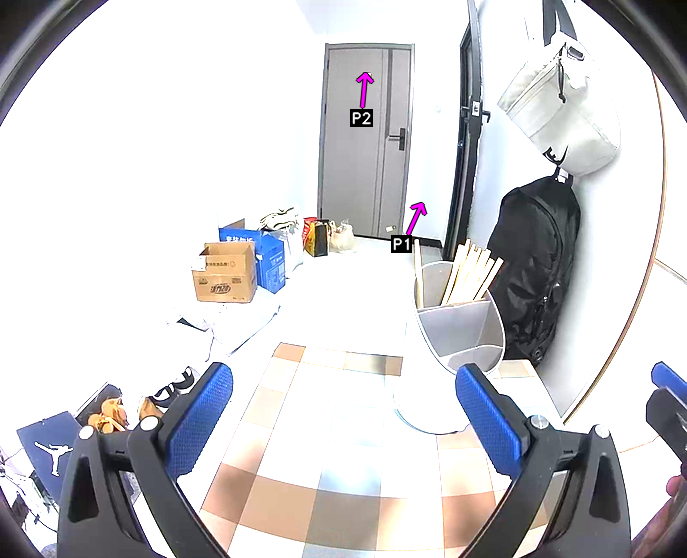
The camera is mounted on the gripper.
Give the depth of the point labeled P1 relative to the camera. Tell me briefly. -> That's 7.5 ft.
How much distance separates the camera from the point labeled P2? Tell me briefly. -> Roughly 6.0 ft from the viewpoint.
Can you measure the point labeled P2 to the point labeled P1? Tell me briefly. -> Just about 4.6 ft.
